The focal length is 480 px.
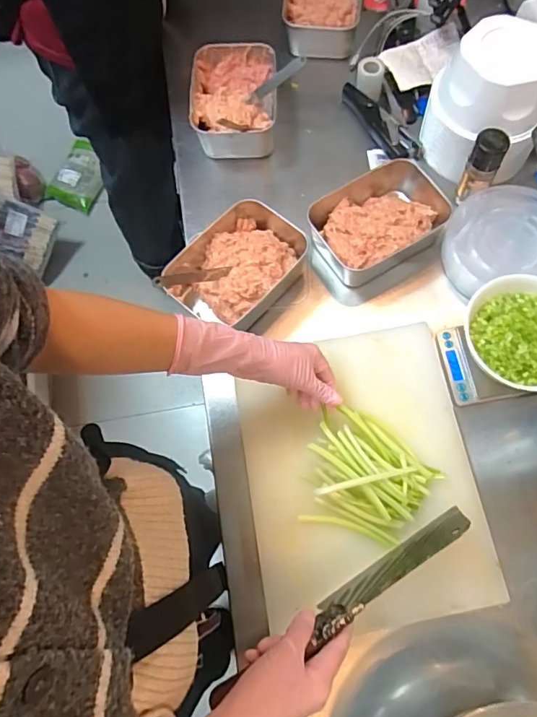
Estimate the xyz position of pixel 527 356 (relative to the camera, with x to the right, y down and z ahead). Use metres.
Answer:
(0.299, -0.002, 0.523)

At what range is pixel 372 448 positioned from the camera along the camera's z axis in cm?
56.6

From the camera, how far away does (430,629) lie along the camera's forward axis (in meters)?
0.624

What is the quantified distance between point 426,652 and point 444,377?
1.202 feet

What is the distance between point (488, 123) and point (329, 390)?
0.427 m

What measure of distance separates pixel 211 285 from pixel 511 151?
1.521ft

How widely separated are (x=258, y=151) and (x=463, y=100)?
30.2 cm

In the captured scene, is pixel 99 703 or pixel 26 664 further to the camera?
pixel 99 703

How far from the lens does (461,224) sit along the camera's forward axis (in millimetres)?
665

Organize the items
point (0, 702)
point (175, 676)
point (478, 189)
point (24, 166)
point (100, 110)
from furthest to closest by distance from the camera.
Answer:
point (24, 166) → point (100, 110) → point (478, 189) → point (175, 676) → point (0, 702)

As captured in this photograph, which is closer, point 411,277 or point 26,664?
point 26,664

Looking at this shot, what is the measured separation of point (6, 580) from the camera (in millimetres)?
224

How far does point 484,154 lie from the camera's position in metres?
0.616

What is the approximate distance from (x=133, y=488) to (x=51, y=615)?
20.4 cm

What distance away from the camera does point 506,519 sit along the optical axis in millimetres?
630

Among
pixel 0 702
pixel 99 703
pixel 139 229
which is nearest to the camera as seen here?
pixel 0 702

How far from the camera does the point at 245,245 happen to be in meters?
0.653

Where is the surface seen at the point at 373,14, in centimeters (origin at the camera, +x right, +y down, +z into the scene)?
(19.9, -63.7, 88.4)

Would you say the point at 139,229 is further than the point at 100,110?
Yes

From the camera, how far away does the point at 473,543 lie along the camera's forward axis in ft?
1.744

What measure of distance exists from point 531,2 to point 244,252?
65.8 cm

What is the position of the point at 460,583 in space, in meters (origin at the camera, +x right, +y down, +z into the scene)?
(0.218, 0.255, 0.517)

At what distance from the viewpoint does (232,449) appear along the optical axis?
59.8cm
